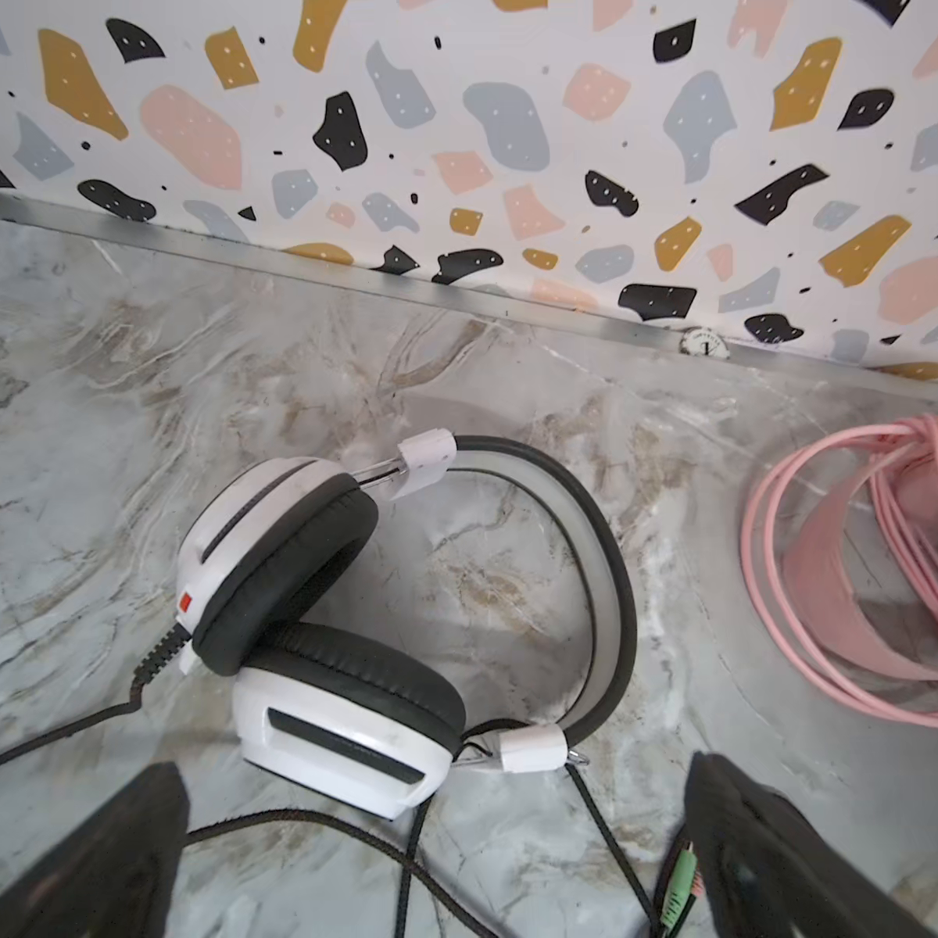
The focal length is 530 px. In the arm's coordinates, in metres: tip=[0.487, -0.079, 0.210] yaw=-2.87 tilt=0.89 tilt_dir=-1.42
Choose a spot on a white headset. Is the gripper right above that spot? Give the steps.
White headset: pixel (348, 714)
Where the gripper would land: (391, 768)
Gap right in the picture ≈ -0.017 m
Gap up in the picture ≈ 0.017 m
Picture right, in the arm's axes = (cos(yaw), sin(yaw)) = (cos(-2.87), sin(-2.87)) = (-0.963, -0.268)
Picture up, in the arm's axes = (-sin(yaw), cos(yaw)) = (0.268, -0.963)
Move = gap right × picture right + gap up × picture up = -0.017 × (-0.963, -0.268) + 0.017 × (0.268, -0.963) = (0.021, -0.012) m
Goal = tip + move = (0.487, -0.079) + (0.021, -0.012) = (0.508, -0.091) m
Distance to move = √(0.021² + (-0.012)²) = 0.024 m
Lined up (within 0.02 m)? 0.024 ≥ 0.02, so no
